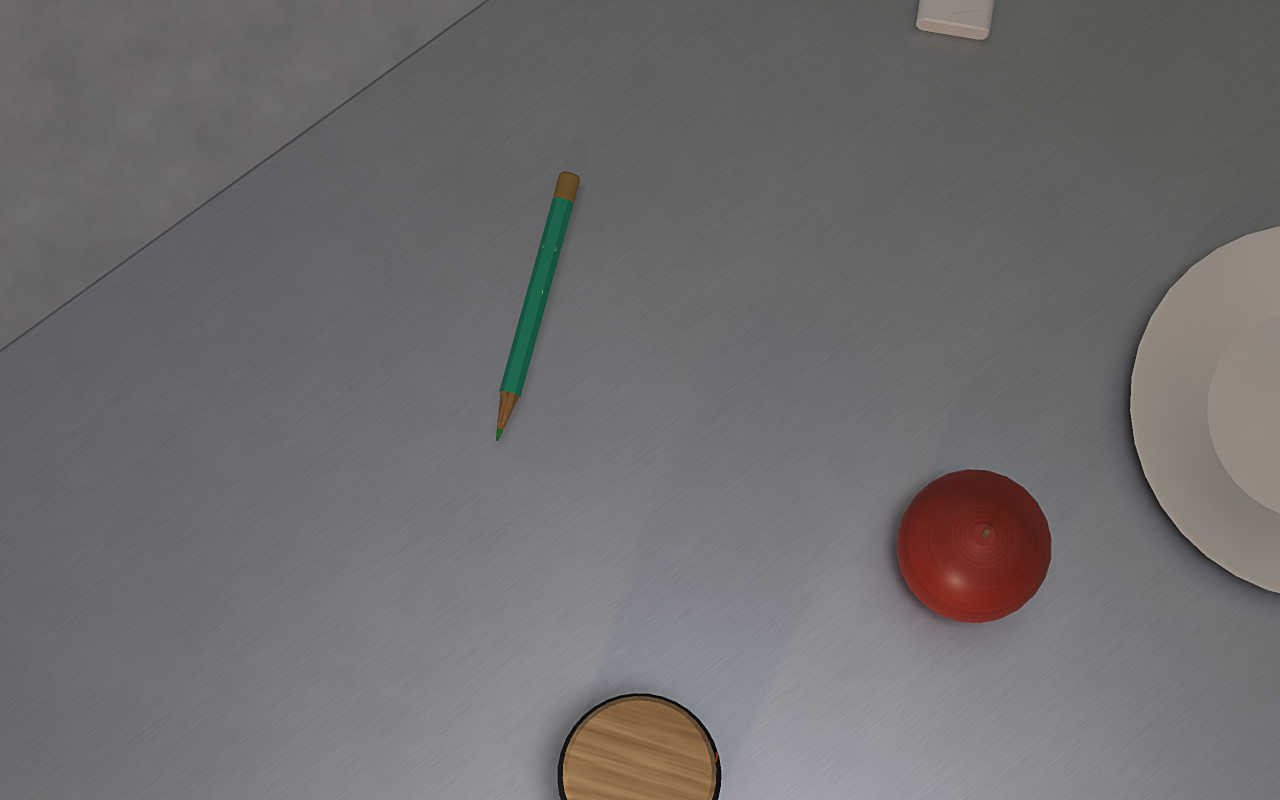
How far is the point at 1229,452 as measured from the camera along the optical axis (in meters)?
1.180

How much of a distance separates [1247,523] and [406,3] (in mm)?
983

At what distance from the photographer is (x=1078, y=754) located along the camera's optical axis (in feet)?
3.787

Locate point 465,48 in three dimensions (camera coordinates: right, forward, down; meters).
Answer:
(-0.087, 1.225, -0.176)

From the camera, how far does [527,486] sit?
3.870 ft

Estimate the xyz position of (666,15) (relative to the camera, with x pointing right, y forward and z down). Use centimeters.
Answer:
(1.3, 122.9, -19.3)

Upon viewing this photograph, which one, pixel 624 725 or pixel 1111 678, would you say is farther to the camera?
pixel 1111 678

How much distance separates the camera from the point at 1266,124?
47.98 inches

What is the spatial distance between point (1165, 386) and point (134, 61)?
3.378ft

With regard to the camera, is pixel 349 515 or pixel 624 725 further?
pixel 349 515

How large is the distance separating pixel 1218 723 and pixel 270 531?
46.1 cm

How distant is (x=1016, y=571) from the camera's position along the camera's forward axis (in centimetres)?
111.1

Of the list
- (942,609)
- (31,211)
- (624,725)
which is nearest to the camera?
(624,725)

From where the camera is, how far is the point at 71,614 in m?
1.166

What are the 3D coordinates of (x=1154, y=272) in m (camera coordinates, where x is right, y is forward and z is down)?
(0.253, 1.203, -0.063)

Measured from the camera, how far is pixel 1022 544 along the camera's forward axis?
3.648ft

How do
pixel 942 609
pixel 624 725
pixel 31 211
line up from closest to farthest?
pixel 624 725
pixel 942 609
pixel 31 211

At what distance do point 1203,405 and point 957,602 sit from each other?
0.557ft

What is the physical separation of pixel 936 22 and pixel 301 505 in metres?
0.393

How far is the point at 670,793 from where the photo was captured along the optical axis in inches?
40.98

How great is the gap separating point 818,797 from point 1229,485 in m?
0.248

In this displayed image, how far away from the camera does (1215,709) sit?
3.802 ft

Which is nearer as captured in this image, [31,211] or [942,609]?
[942,609]
